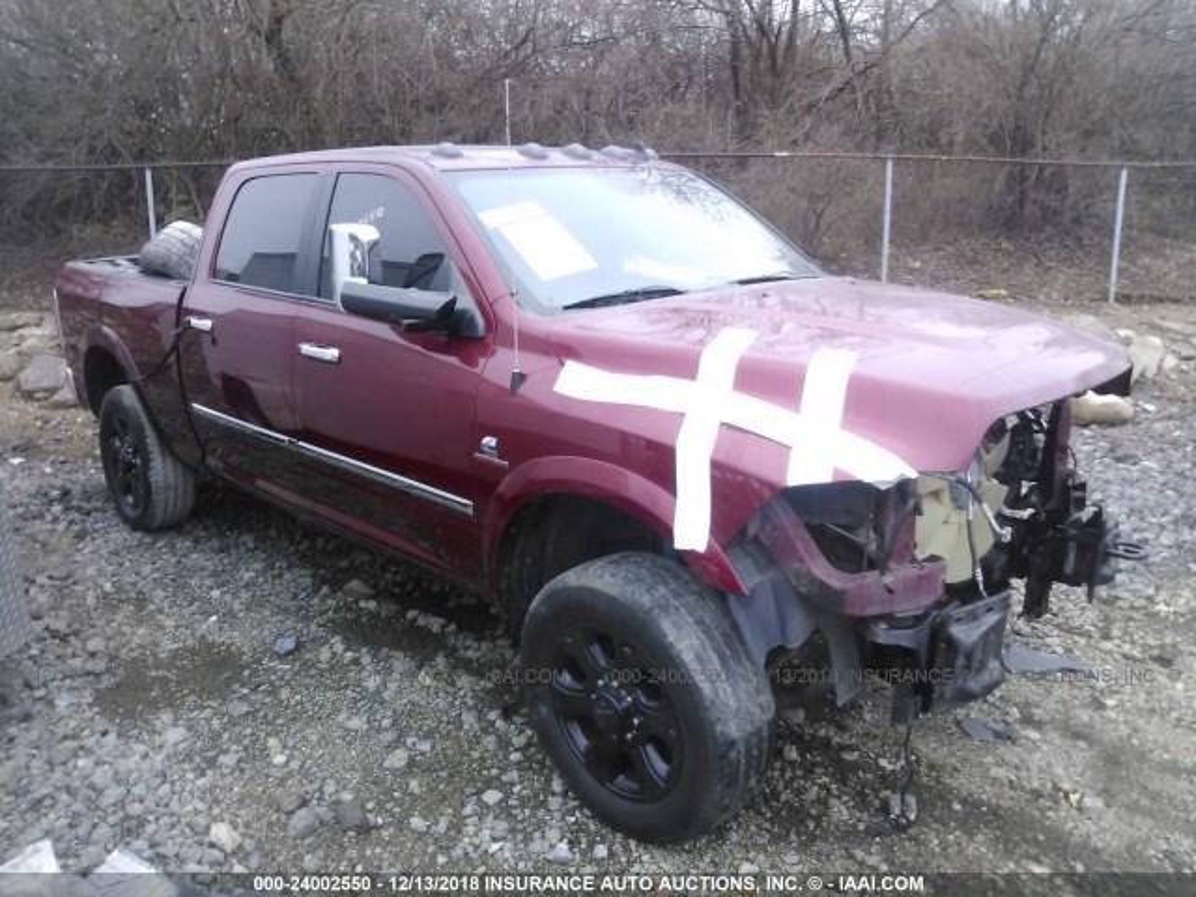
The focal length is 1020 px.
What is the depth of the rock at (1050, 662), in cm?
377.0
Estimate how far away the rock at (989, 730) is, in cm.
342.4
